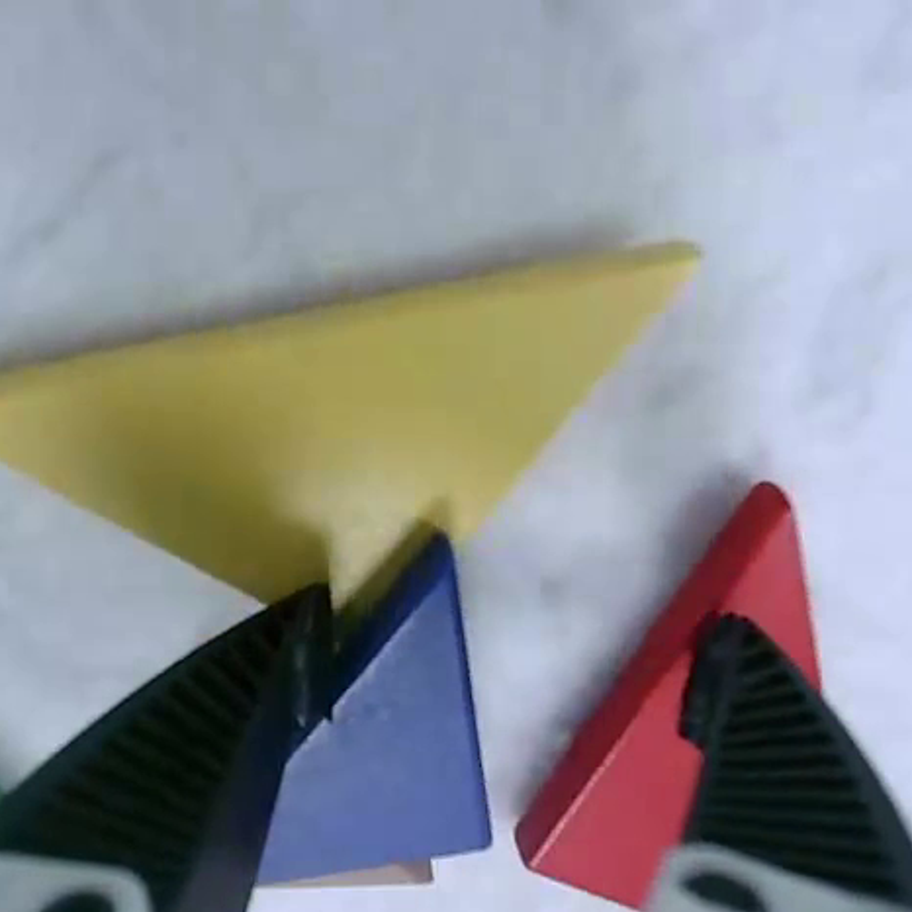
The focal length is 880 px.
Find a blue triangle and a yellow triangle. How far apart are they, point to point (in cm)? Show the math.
Blue triangle: pixel (384, 787), depth ≈ 11.8 cm
Yellow triangle: pixel (280, 449), depth ≈ 10.6 cm
Gap across the image ≈ 4.7 cm
Depth gap = 11.8 − 10.6 = 1.2 cm
Total distance = √(gap across the image² + depth gap²) = √(4.7² + 1.2²) = 4.9 cm
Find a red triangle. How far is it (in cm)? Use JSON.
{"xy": [607, 817], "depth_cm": 12.7}
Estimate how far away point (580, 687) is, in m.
0.129
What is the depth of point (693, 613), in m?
0.119
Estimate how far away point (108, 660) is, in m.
0.127
